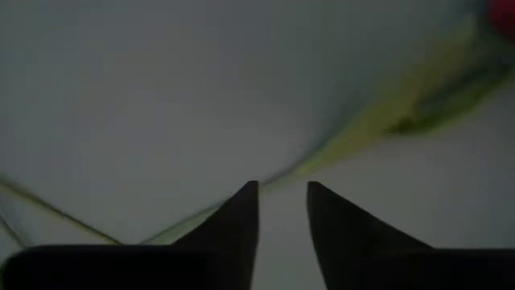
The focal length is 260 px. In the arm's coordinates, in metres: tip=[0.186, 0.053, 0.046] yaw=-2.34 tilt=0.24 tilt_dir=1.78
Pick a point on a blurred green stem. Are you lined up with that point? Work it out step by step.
Blurred green stem: at (379, 128)
Where the gripper would land: (290, 129)
Offset right in the picture: about 0.049 m
Offset up in the picture: about 0.006 m
Picture right, in the arm's axes = (cos(yaw), sin(yaw)) = (cos(-2.34), sin(-2.34)) = (-0.696, -0.718)
Picture up, in the arm's axes = (-sin(yaw), cos(yaw)) = (0.718, -0.696)
Move = offset right * picture right + offset up * picture up = 0.049 * (-0.696, -0.718) + 0.006 * (0.718, -0.696) = (-0.030, -0.039) m
Target = tip + move = (0.186, 0.053) + (-0.030, -0.039) = (0.156, 0.014) m
Length of the move = sqrt((-0.030)^2 + (-0.039)^2) = 0.049 m
Lined up (within 0.02 m)? 0.049 >= 0.02, so no
